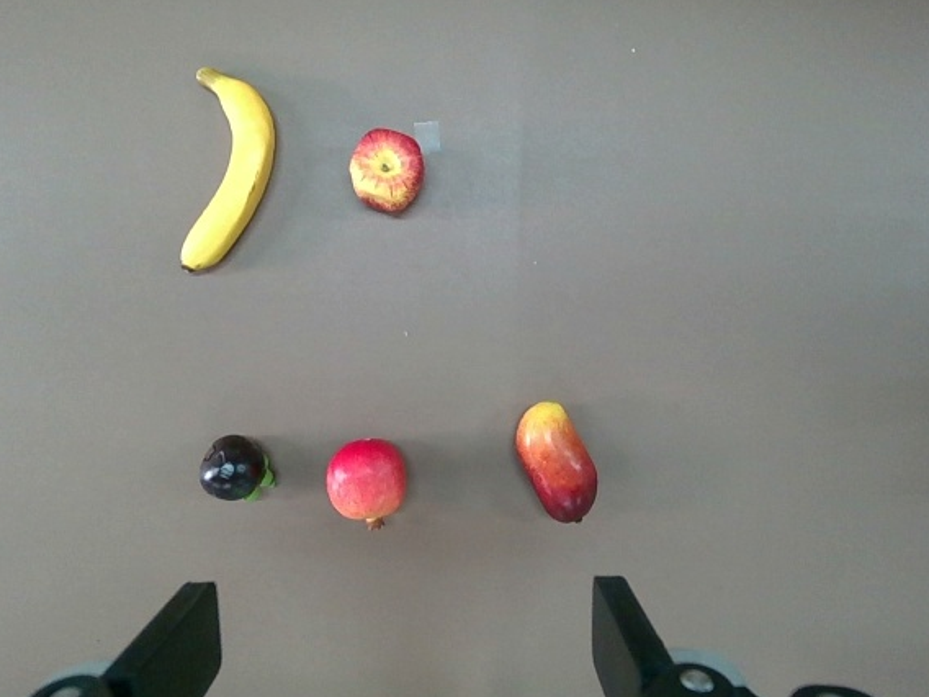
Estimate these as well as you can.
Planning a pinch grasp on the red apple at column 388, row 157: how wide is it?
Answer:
2.6 in.
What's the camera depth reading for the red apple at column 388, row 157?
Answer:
22.2 in.
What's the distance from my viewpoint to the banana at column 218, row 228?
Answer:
23.4 in.
